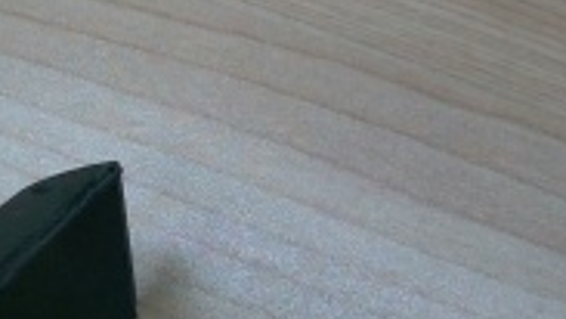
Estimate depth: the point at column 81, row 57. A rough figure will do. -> approximately 0.13 m
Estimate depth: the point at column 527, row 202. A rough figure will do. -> approximately 0.10 m
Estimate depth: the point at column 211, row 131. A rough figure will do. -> approximately 0.12 m
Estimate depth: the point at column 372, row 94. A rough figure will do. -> approximately 0.11 m
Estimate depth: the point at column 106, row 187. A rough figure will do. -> approximately 0.08 m
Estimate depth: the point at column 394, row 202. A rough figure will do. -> approximately 0.11 m
